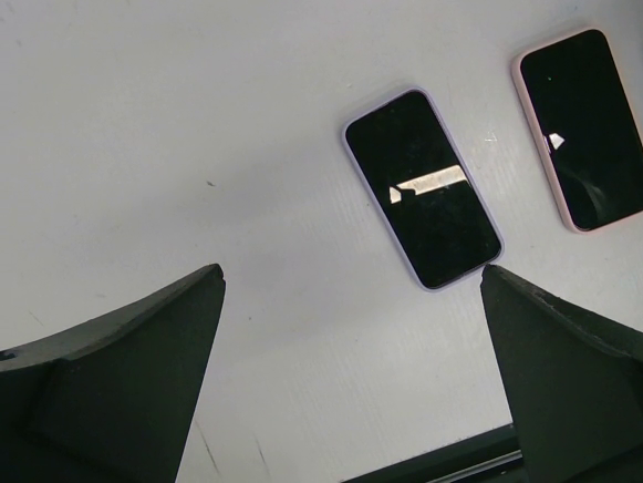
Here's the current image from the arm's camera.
Question: Moving a pointer rightward across the image, is the lilac-edged phone at (412,167) reached after the pink-edged phone at (567,79)?
Answer: No

Question: After a horizontal flip of the picture, would the lilac-edged phone at (412,167) sit further to the left or right than the pink-edged phone at (567,79)?
Answer: Right

